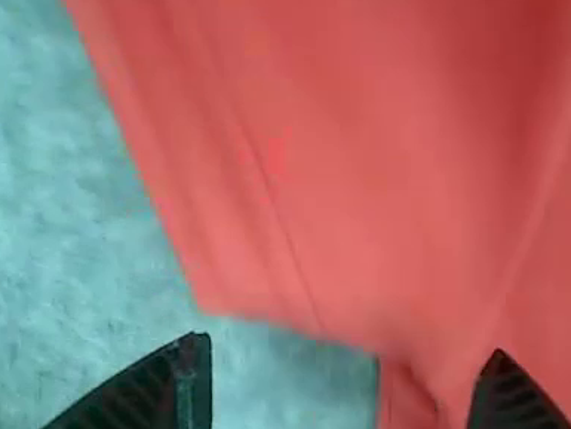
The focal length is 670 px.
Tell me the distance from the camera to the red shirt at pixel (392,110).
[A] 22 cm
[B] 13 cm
[B]
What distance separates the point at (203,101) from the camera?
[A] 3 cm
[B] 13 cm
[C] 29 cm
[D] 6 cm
[B]
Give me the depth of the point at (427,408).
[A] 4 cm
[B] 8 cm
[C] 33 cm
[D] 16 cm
[D]
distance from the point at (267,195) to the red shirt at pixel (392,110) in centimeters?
3 cm.
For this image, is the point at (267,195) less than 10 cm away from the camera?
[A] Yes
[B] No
[B]
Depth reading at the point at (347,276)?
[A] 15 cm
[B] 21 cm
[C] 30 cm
[A]
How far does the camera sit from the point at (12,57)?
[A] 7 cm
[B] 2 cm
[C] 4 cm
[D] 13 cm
[D]
